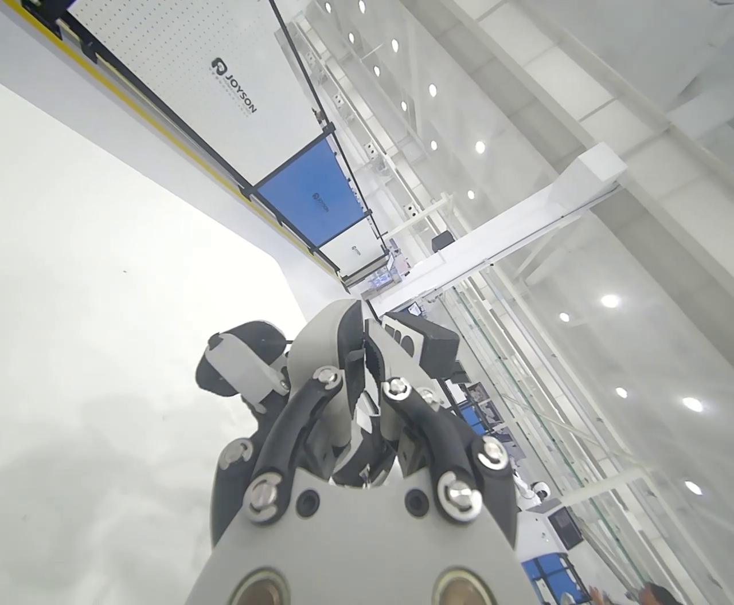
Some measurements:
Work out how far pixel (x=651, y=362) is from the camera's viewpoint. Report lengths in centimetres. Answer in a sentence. Pixel (x=651, y=362) is at a depth of 288.1 cm.
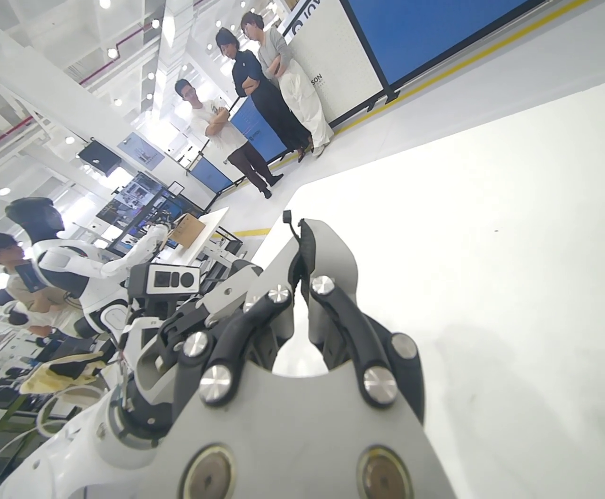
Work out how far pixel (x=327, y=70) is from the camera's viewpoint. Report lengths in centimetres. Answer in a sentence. Pixel (x=327, y=70) is at a depth of 218.9 cm.
